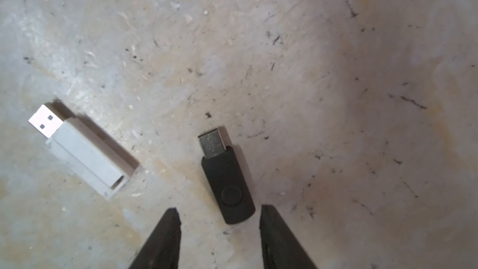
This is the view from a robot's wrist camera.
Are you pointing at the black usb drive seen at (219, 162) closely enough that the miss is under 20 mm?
yes
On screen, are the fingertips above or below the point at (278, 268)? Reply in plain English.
In the picture, the fingertips are above the point at (278, 268).
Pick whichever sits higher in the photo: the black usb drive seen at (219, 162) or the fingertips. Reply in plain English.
The black usb drive seen at (219, 162) is higher in the photo.
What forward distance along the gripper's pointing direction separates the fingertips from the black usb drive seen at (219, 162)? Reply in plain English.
The black usb drive seen at (219, 162) lies ahead of the gripper tips, along the gripper axis, by 1.1 in.
